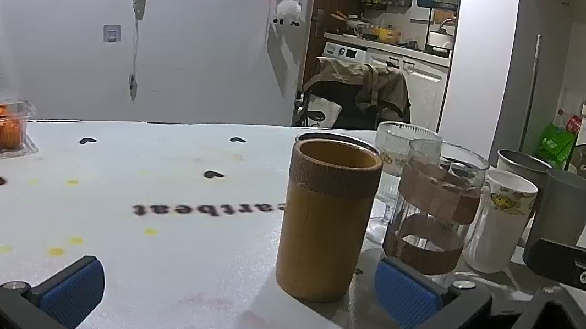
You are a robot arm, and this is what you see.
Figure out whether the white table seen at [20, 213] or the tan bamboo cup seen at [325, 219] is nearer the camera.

the tan bamboo cup

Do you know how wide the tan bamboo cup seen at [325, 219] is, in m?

approximately 0.067m

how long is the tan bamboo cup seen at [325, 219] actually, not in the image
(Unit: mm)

approximately 141mm

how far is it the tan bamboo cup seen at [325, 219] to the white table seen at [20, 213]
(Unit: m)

approximately 0.312m

